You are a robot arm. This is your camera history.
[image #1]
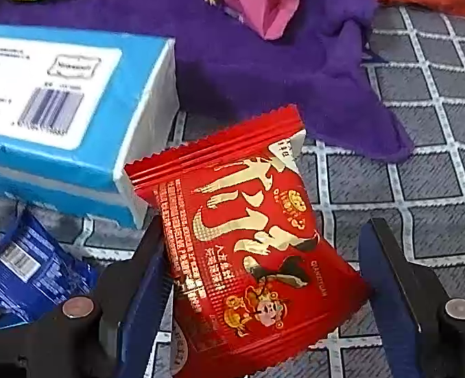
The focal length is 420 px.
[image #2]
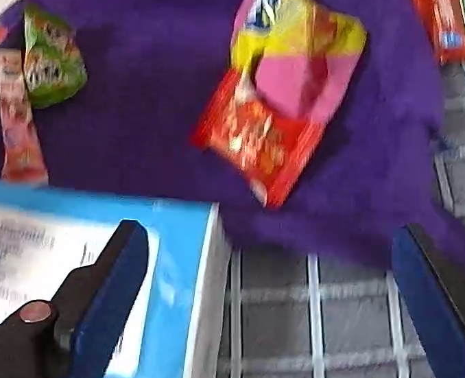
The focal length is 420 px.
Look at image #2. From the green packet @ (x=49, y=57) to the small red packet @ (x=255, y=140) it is 0.178 m.
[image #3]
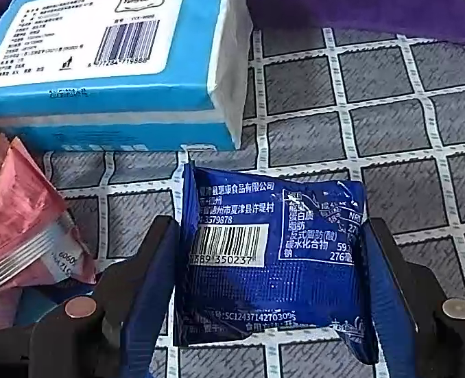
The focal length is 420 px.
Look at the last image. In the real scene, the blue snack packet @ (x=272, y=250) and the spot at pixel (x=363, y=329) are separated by 0.030 m, point to point.
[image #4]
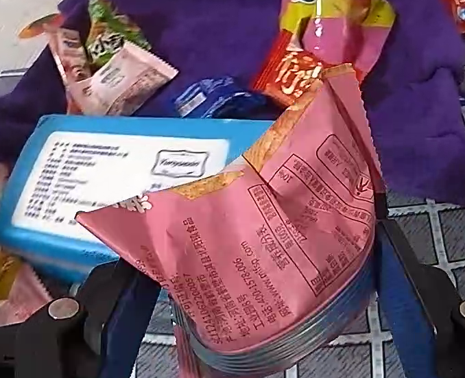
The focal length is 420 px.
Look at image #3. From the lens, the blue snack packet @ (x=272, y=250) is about 0.105 m away.
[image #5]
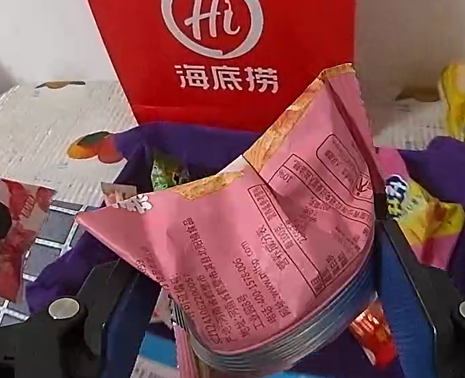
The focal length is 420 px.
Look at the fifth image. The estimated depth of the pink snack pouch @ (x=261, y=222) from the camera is 0.098 m.
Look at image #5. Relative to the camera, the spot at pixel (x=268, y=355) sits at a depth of 0.092 m.
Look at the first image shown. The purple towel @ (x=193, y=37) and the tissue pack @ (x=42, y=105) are 0.144 m apart.
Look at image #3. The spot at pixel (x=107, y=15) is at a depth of 0.194 m.
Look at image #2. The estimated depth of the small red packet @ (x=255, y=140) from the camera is 0.241 m.
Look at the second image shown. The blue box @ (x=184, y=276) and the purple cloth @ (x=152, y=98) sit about 0.162 m from each other.
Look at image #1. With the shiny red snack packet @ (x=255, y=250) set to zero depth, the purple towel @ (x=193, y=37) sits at 0.193 m.
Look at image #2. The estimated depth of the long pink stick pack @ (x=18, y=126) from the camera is 0.281 m.
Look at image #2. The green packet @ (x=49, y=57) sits 0.292 m from the camera.
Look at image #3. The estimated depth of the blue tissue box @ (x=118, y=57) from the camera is 0.181 m.
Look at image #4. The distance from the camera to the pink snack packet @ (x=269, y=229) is 0.097 m.
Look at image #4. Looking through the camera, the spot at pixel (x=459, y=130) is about 0.213 m away.
